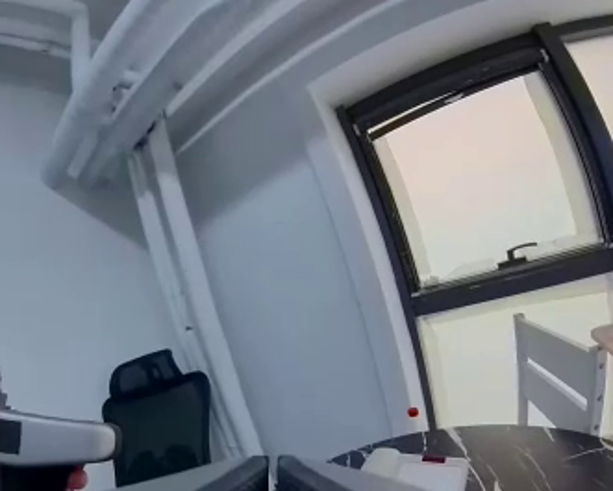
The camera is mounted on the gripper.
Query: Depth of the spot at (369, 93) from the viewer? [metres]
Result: Approx. 1.199 m
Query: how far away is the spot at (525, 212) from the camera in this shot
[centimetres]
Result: Approx. 99.8 cm
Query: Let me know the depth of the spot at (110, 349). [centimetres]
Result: Approx. 100.7 cm
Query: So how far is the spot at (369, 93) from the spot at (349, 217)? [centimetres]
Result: Approx. 62.5 cm
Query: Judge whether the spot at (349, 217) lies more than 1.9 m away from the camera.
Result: No
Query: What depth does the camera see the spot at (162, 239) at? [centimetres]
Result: Approx. 114.6 cm
